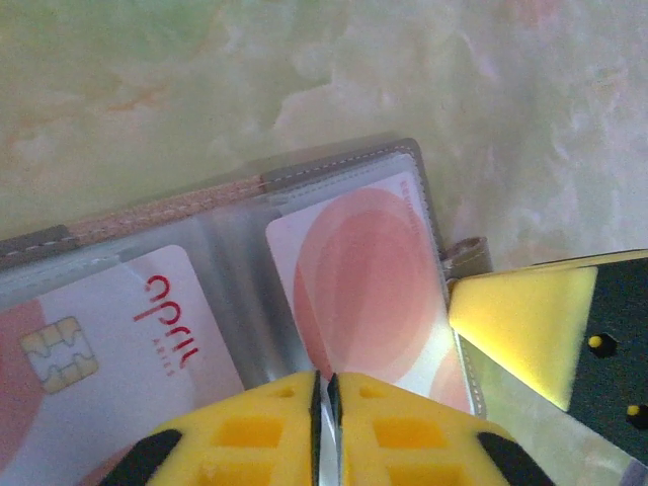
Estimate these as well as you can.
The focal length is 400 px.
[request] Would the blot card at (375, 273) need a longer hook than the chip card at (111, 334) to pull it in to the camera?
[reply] yes
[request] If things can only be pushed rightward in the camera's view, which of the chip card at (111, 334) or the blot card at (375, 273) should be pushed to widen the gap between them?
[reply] the blot card
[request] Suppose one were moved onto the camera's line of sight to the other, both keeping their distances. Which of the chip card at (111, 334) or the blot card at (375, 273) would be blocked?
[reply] the blot card
